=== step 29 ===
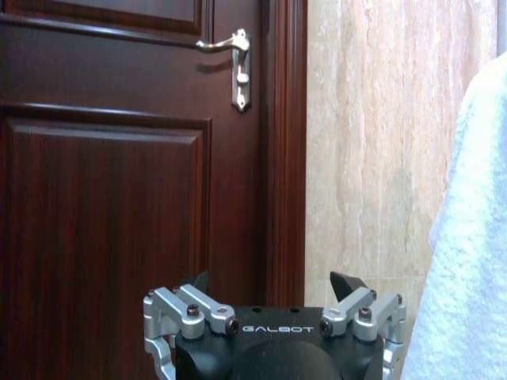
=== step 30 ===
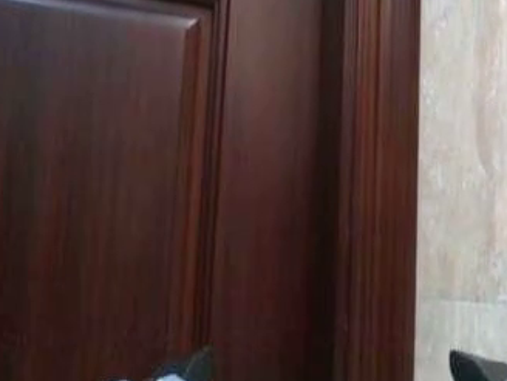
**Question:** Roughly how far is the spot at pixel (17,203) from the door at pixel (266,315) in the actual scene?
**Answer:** ~27.7cm

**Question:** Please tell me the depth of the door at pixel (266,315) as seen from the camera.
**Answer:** ~56.9cm

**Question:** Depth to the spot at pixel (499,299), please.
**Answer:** ~49.8cm

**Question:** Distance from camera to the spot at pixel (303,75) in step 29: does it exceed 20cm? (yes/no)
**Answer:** yes

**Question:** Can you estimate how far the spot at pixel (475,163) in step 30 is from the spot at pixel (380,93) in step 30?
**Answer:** ~12.2cm

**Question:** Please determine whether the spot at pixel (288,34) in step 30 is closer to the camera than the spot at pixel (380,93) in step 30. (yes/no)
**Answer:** no

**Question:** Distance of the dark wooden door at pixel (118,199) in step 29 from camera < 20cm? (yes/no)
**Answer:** no

